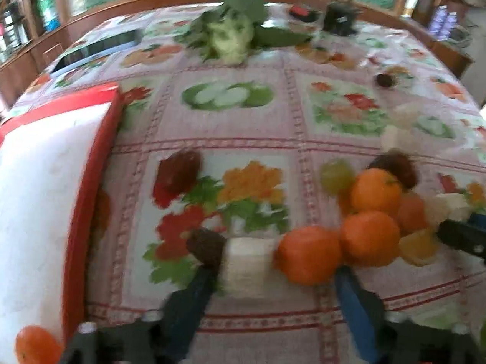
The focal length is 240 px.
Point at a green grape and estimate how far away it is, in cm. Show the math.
Pixel: (336, 173)
Edges: (327, 161), (344, 190)
Apparent size = √((344 − 327)² + (190 − 161)²) = 34 px
Physical size ≈ 2.2 cm
Depth = focal length × physical size ÷ apparent size = 240 × 2.2 ÷ 34 = 15.5 cm
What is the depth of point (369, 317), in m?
0.075
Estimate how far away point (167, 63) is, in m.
0.223
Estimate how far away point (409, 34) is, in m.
0.413
